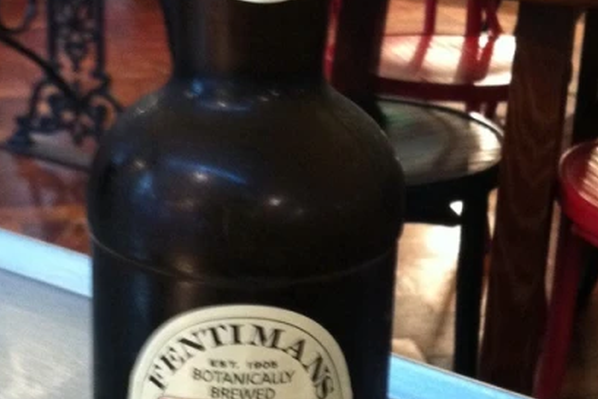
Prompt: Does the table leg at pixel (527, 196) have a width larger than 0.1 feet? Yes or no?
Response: yes

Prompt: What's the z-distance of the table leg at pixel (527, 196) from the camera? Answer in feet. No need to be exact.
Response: 8 feet

